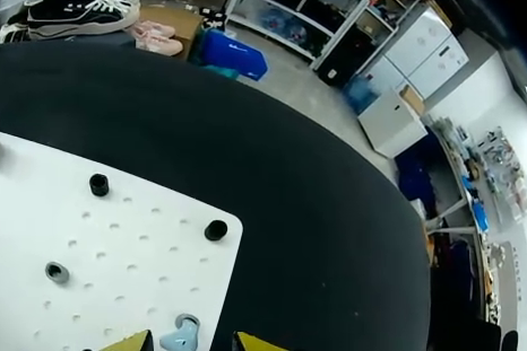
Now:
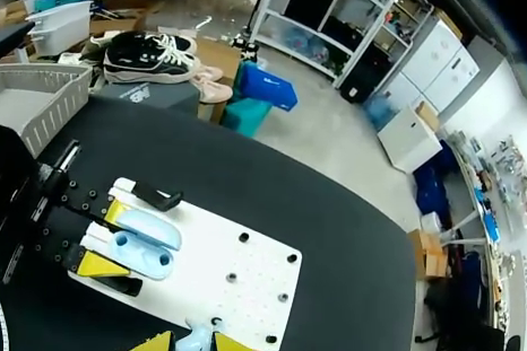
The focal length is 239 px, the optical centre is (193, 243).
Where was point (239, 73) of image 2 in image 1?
[199, 38]
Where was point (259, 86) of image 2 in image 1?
[223, 52]
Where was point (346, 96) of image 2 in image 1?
[324, 78]
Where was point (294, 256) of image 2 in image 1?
[221, 224]
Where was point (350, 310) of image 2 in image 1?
[344, 335]
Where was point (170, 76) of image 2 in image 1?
[99, 25]
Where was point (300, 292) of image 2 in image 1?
[238, 308]
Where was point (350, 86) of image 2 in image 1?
[328, 67]
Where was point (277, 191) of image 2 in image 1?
[199, 114]
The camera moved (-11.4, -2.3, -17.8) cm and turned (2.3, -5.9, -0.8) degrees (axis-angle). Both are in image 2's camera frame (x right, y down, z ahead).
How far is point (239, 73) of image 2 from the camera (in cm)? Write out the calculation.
In image 1: (199, 38)
Lens distortion: too large to triangulate
Depth: about 108.5 cm
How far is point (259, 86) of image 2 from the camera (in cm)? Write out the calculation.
In image 1: (223, 52)
Lens distortion: too large to triangulate
Depth: about 103.9 cm
